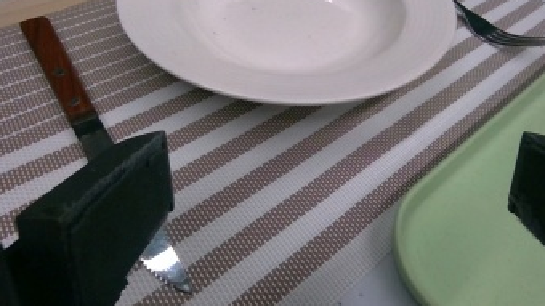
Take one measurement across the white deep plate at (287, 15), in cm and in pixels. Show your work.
Actual size: about 19.8 cm
Edges: (119, 16), (454, 16)
Size in the image = 454 - 119 = 335 px
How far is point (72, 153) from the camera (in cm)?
17.3
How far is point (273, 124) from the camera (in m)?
0.195
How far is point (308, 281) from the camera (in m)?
0.143
